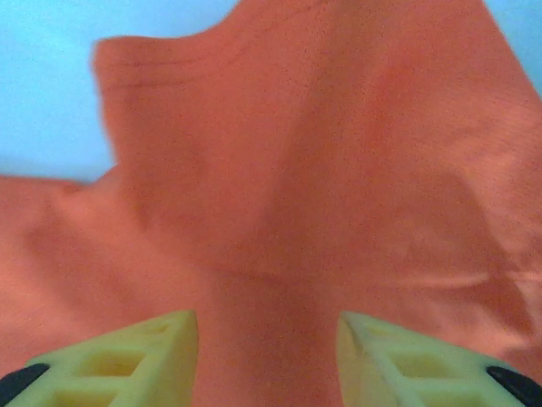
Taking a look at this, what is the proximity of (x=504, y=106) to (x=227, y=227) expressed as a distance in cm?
11.0

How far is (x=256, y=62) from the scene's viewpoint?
4.99 inches

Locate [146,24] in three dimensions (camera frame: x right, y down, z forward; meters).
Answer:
(-0.045, -0.064, 0.125)

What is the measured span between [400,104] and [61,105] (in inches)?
4.86

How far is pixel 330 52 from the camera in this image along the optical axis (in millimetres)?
127

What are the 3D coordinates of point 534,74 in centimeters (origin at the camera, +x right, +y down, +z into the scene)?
(9.5, -4.6, 12.9)

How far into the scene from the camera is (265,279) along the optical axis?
0.439 ft

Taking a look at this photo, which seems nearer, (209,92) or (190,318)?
(190,318)

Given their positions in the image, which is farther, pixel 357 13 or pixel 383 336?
pixel 357 13

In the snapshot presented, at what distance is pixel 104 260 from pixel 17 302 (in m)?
0.038

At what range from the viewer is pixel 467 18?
4.97 inches

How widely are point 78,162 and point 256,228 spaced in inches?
2.77

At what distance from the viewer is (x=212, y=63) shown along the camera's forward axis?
12.7 cm

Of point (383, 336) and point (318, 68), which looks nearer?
point (383, 336)

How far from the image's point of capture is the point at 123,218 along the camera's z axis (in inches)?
5.16

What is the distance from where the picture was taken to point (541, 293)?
0.446 ft

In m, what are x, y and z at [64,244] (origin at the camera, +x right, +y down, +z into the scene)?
(-0.077, 0.016, 0.132)

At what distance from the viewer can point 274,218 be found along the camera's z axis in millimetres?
132

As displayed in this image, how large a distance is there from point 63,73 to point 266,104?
7.5 cm

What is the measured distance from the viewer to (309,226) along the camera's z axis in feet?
0.434
